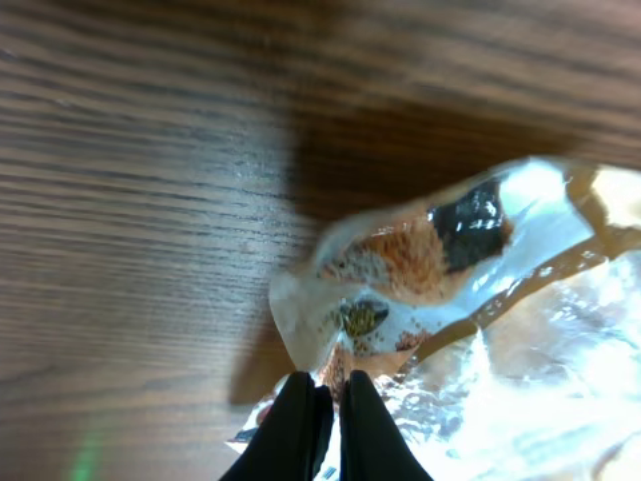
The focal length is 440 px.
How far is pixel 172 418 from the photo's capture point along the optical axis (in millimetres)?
167

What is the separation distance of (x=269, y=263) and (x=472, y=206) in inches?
1.99

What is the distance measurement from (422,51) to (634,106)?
0.045 metres

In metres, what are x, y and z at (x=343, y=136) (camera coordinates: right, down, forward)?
(0.005, -0.021, 0.087)

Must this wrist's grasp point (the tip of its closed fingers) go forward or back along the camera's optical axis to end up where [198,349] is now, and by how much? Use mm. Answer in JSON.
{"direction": "forward", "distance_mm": 41}

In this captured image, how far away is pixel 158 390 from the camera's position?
15.2 centimetres

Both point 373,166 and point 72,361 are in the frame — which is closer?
point 373,166

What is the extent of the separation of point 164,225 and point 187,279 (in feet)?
0.063

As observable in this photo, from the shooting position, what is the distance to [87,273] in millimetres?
111

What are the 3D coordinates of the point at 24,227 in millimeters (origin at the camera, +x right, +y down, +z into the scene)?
(-69, -3, 100)

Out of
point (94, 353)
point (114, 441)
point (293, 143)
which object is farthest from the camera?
point (114, 441)

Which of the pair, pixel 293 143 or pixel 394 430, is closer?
pixel 394 430

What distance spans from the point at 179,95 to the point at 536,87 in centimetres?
6.7

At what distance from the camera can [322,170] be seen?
0.092 meters

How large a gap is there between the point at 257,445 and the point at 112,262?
6.8 cm

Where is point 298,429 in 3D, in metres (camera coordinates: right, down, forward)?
(-0.003, 0.029, 0.067)

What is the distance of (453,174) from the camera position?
0.310 feet

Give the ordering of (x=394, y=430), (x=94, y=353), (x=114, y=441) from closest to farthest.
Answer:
(x=394, y=430), (x=94, y=353), (x=114, y=441)

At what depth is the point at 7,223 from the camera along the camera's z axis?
3.90 inches

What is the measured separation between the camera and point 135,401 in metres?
0.157

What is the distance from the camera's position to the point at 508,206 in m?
0.095

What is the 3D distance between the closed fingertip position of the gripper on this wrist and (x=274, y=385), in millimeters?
61

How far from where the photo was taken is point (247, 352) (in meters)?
0.137

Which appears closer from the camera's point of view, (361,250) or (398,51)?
(398,51)

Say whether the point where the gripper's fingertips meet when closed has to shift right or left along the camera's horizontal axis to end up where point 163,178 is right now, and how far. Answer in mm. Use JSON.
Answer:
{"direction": "left", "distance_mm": 32}

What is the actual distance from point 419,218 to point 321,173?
2.4 centimetres

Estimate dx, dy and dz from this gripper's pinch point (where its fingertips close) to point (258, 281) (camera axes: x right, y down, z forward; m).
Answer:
(-0.015, -0.023, 0.020)
